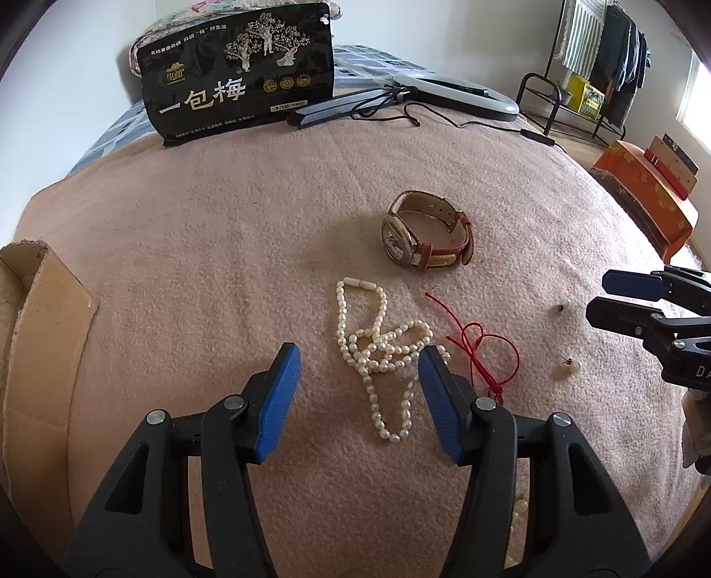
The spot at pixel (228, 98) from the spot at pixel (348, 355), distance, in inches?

Approx. 12.2 inches

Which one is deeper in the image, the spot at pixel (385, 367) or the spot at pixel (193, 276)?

The spot at pixel (193, 276)

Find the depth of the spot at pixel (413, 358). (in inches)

Approx. 5.1 inches

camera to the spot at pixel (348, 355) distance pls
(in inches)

Approx. 5.0 inches

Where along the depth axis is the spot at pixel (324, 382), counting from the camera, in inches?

Approx. 4.8 inches

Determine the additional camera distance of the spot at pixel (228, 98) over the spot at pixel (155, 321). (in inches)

Approx. 4.4 inches

